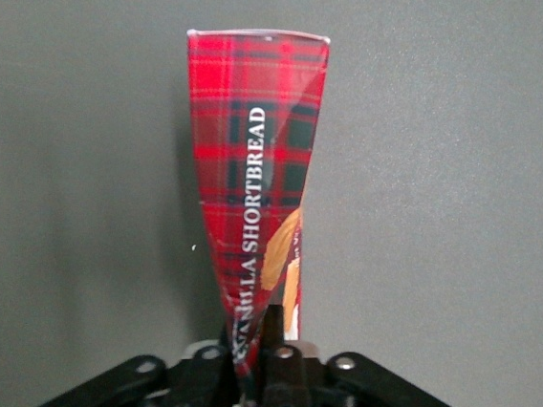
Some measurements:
Say the depth of the spot at pixel (28,134). Use a full sentence. The distance between the lens and the spot at pixel (28,134) is 8.5 inches.
How far away does the spot at pixel (374,258) sit from the point where this was shot? Use a full sentence. In camera coordinates, the spot at pixel (374,258) has a depth of 8.6 inches.
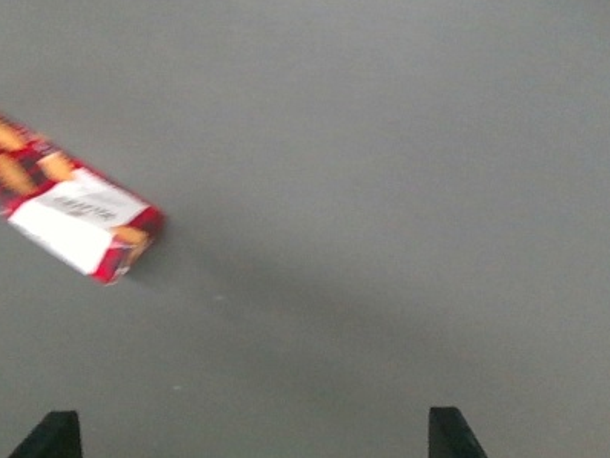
Say the depth of the spot at pixel (69,126). Use a full sentence. The distance between the lens and the spot at pixel (69,126) is 21.9 inches.
How far away does the spot at pixel (219,127) sit from the point where this was shot? Use a full sentence. In camera coordinates, the spot at pixel (219,127) has a depth of 21.7 inches.
